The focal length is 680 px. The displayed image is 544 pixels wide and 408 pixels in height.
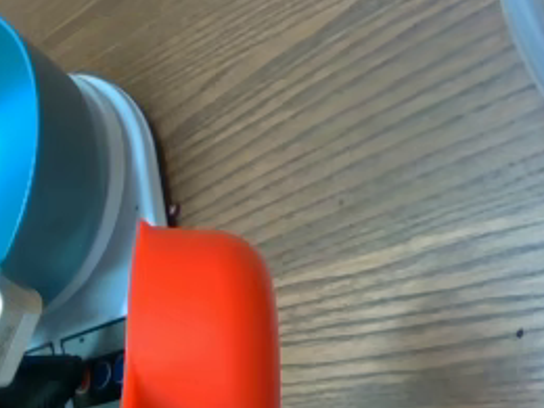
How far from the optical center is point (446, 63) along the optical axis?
306mm

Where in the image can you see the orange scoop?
[199,360]

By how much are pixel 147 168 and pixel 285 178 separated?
73mm

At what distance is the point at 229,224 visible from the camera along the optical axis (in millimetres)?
341

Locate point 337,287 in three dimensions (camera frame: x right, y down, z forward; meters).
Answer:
(0.027, 0.037, 0.305)

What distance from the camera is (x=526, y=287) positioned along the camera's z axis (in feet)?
0.88

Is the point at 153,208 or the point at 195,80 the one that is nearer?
the point at 153,208

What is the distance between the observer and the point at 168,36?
0.40 meters

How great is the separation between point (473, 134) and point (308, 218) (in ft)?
0.25

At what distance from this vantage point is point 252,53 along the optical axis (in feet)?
1.19

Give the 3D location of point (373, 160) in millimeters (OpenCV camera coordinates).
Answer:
(42, -19, 312)

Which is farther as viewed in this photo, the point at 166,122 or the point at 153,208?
the point at 166,122

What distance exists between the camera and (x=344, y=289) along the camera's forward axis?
11.95 inches

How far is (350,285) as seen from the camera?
0.30 meters

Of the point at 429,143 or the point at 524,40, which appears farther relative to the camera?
the point at 429,143

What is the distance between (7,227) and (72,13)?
0.16 m

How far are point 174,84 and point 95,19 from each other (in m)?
0.09

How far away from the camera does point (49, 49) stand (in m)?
0.45
